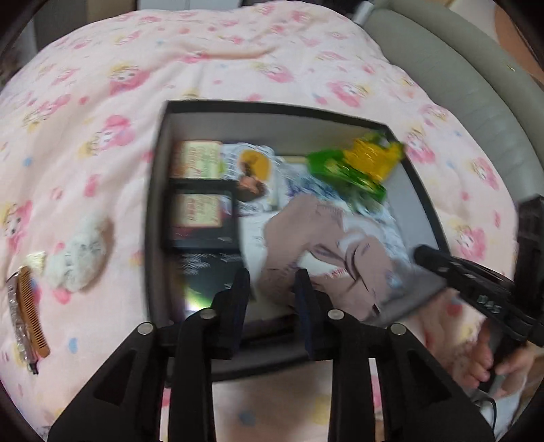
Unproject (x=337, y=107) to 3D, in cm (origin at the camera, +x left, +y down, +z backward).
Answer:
(-12.1, -20.9, -32.8)

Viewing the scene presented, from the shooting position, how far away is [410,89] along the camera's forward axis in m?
0.423

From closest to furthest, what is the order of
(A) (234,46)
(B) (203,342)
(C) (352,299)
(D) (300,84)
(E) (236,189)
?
(B) (203,342), (C) (352,299), (E) (236,189), (D) (300,84), (A) (234,46)

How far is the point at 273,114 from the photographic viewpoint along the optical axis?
210mm

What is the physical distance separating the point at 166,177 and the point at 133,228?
76mm

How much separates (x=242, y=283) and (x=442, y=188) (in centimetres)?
38.7

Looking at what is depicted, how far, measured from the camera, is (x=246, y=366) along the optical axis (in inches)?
3.95

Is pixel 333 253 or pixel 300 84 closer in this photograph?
pixel 333 253

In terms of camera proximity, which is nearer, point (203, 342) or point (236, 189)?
point (203, 342)

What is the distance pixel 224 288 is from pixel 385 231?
20.6 centimetres

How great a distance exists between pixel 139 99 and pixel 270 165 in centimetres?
26.7

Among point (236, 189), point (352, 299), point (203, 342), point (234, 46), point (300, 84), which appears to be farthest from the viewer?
point (234, 46)

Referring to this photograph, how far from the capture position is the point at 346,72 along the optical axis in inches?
14.66

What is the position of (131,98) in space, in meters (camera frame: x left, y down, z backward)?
(0.244, -0.215, -0.255)

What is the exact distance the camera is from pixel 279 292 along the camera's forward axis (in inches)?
6.44

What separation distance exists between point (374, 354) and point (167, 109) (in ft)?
0.796

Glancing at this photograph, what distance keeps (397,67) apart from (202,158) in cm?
76.5

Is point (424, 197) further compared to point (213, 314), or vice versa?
point (424, 197)

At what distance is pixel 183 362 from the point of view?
0.051m

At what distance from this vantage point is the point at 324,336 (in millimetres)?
70

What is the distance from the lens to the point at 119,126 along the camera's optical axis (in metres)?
0.230

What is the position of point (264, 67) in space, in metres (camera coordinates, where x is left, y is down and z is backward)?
(0.013, -0.326, -0.355)

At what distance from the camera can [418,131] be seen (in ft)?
1.042
